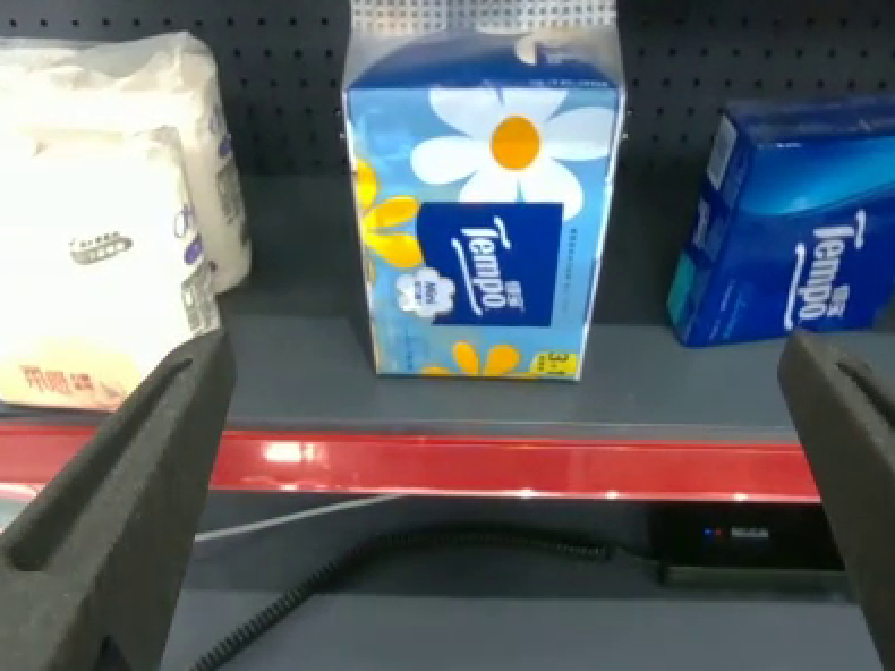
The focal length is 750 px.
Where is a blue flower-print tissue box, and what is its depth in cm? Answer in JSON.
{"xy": [481, 105], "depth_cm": 35.2}
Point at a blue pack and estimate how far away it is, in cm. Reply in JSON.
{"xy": [834, 173], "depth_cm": 41.5}
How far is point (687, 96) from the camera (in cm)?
59.8
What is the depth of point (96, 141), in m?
0.414
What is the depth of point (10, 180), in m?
0.384
